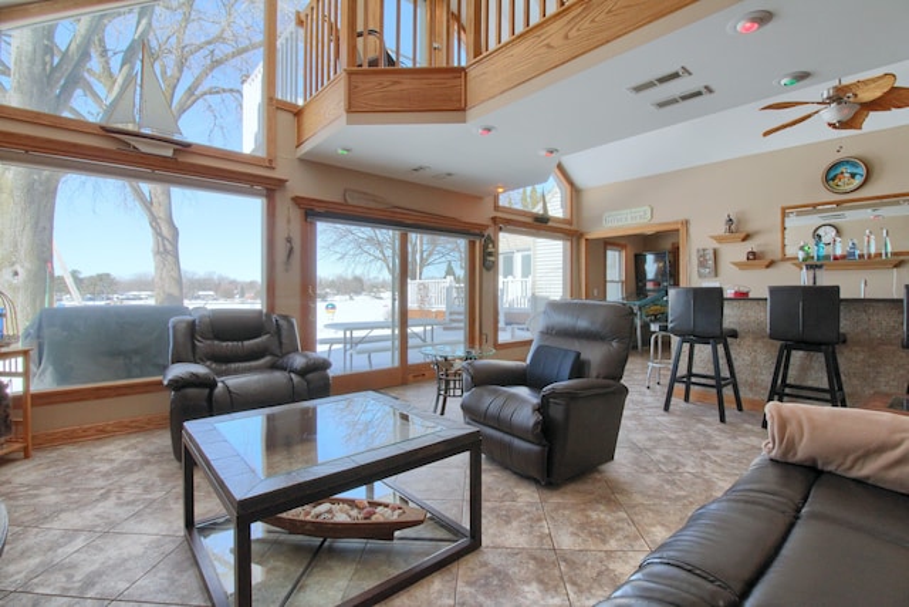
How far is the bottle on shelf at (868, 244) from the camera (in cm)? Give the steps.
Opposite edges: (869, 229), (868, 258)
Real size ≈ 31.6 cm
Size in the image = sqrt((869 - 868)^2 + (258 - 229)^2) = 29 px
Focal length ≈ 420 px
Depth = focal length * real size / size in the image = 420 * 31.6 / 29 = 457.7 cm
